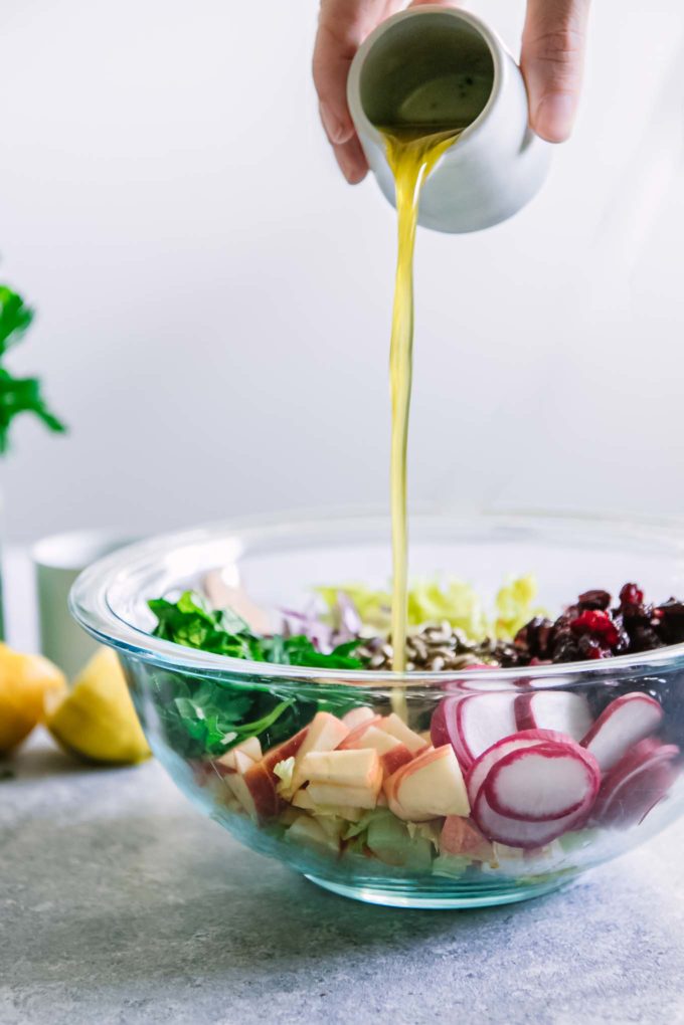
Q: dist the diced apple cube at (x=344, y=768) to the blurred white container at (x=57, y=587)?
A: They're about 11.4 inches apart.
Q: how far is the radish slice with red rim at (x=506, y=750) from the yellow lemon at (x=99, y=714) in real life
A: Just about 10.2 inches.
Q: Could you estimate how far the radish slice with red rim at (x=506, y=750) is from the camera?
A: I'd estimate 25.7 inches.
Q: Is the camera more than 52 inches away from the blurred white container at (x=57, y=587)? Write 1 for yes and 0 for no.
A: 0
